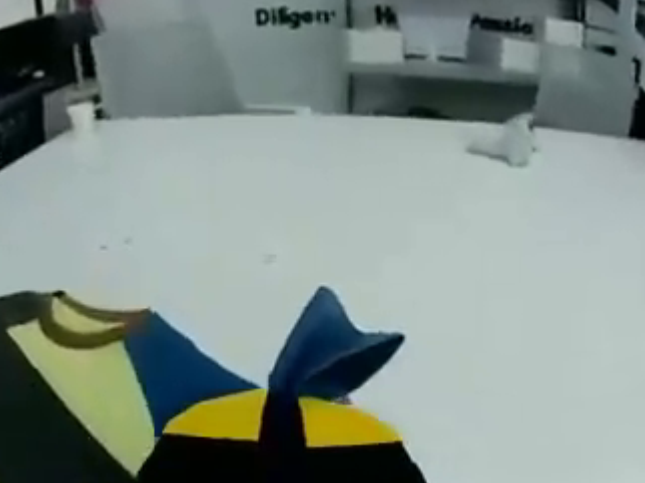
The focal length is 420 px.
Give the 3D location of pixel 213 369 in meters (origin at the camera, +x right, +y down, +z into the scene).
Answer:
(-0.090, 0.111, 0.343)

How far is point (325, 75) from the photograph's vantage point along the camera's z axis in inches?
97.47

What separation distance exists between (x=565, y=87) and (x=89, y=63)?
274.0cm

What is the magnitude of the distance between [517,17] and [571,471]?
2643 millimetres

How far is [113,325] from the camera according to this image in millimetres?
379

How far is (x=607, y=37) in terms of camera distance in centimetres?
176.0

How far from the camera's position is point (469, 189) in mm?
639

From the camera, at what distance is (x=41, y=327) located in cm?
36.6

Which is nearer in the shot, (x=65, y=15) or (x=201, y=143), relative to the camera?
(x=201, y=143)

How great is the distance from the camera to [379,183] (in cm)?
65.9

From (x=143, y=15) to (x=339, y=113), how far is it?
1.39m

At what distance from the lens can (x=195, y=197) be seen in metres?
0.63

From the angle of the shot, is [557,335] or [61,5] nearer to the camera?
[557,335]

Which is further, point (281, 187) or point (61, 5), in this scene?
point (61, 5)

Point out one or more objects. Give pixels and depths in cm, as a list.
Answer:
- blue fabric (315,361): 13.8 cm

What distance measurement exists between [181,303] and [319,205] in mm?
258

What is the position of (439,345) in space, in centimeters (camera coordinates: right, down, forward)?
(10.8, 9.6, 37.1)

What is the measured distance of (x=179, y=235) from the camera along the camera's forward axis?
534mm
